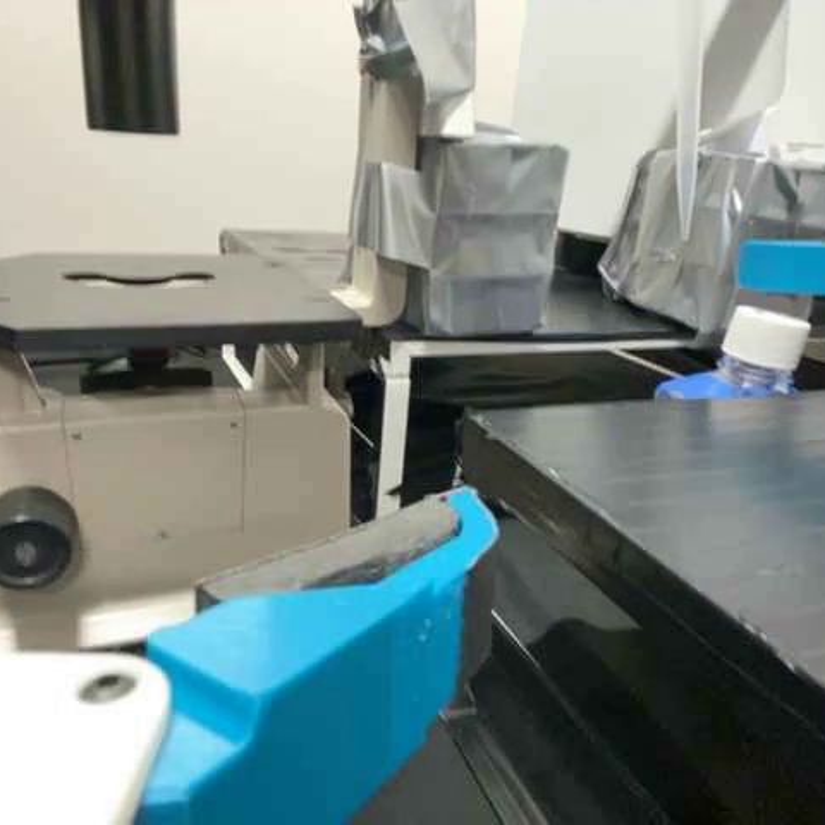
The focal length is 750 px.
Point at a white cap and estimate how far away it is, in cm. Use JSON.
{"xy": [765, 339], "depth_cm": 41.5}
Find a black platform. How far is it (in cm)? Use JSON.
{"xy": [31, 301], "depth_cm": 36.0}
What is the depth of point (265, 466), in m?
0.42
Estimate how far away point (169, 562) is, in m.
0.41
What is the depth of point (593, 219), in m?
0.69
